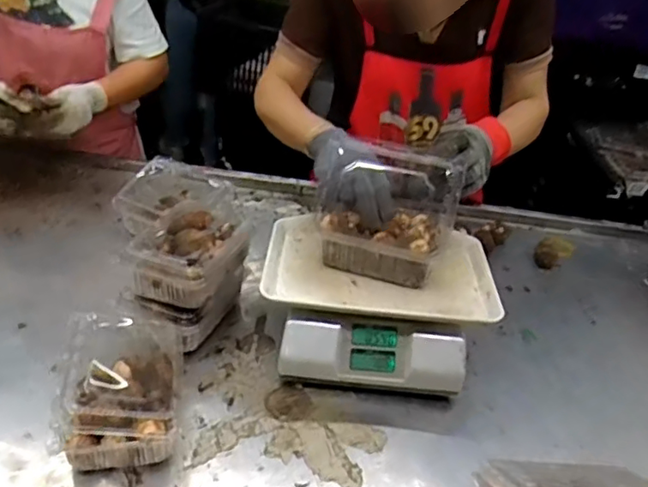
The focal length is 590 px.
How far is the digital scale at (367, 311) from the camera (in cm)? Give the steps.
Endpoints: (259, 292), (498, 293)
Actual size: about 32.9 cm
Apparent size = sqrt((498 - 259)^2 + (293 - 292)^2) = 239 px
Distance = focal length * actual size / apparent size = 590 * 32.9 / 239 = 81.2 cm
